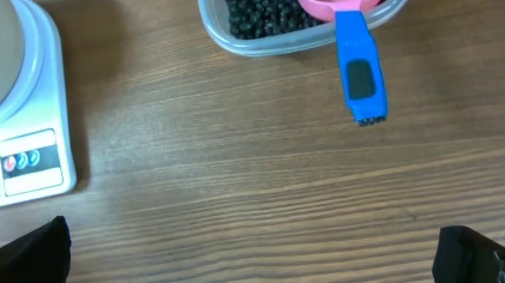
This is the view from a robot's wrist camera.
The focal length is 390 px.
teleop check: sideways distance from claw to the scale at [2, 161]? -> left: 25.2 centimeters
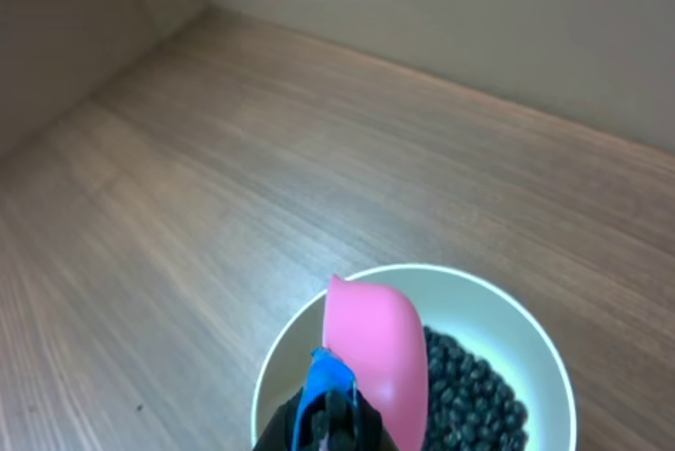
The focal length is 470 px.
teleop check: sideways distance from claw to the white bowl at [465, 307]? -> right: 8.4 centimeters
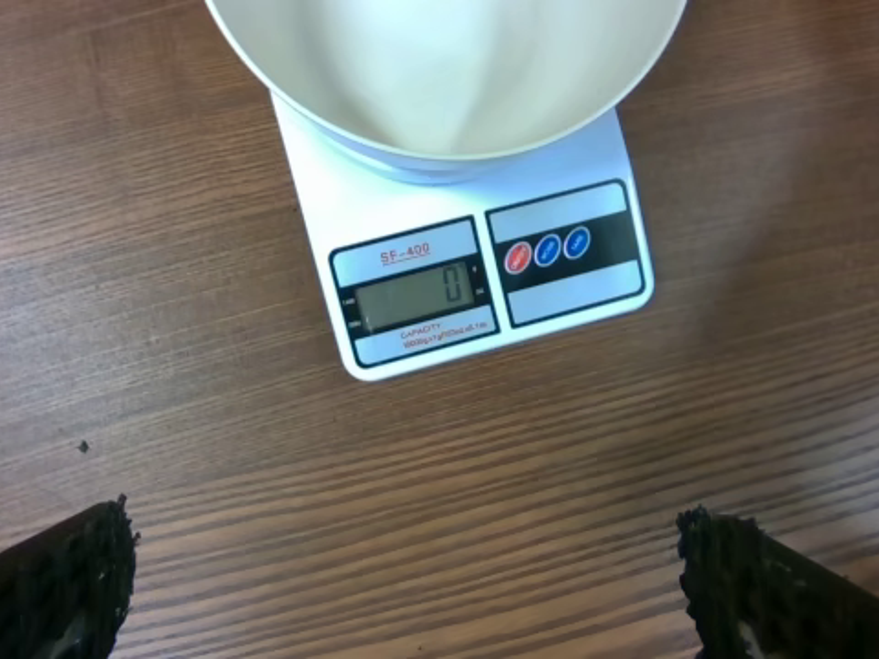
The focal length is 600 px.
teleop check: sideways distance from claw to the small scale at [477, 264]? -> right: 2.5 centimeters
